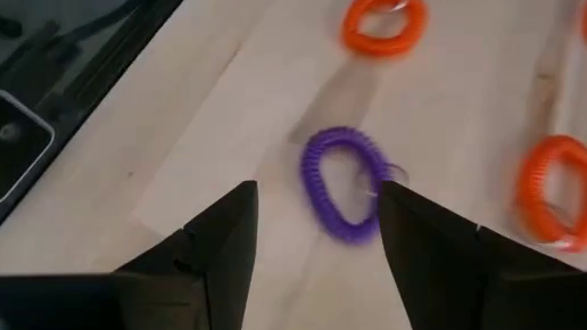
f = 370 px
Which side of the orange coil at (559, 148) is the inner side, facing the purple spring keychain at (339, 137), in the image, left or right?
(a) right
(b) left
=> b
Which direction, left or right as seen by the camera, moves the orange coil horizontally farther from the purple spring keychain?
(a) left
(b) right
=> b
